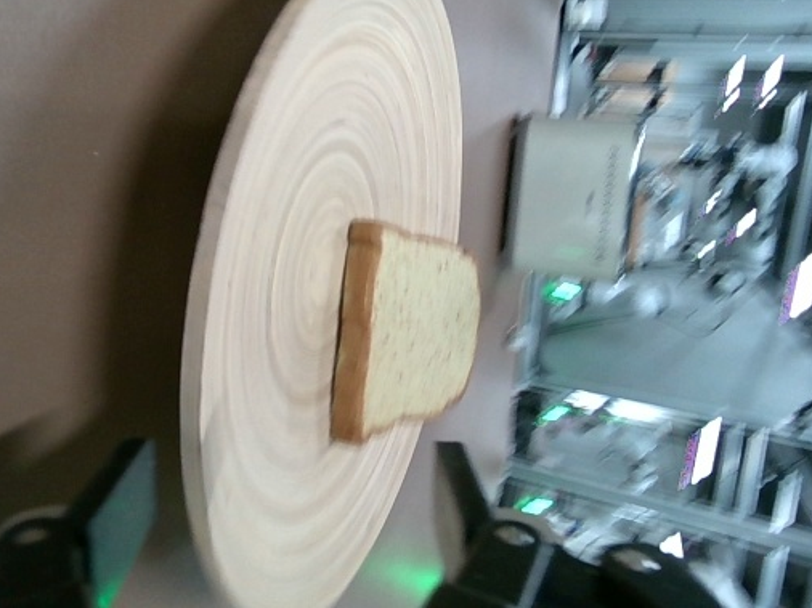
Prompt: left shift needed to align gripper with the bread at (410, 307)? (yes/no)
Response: No

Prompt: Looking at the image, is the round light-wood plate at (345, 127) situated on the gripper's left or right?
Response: Right

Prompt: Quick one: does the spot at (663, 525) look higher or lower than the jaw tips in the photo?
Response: Lower

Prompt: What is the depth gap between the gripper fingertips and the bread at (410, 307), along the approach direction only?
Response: 20cm

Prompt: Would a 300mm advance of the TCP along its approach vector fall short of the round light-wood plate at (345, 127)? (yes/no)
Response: No

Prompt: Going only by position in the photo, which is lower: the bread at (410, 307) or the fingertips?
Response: The fingertips

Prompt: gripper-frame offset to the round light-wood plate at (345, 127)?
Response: 2cm to the right, 10cm up, 14cm forward

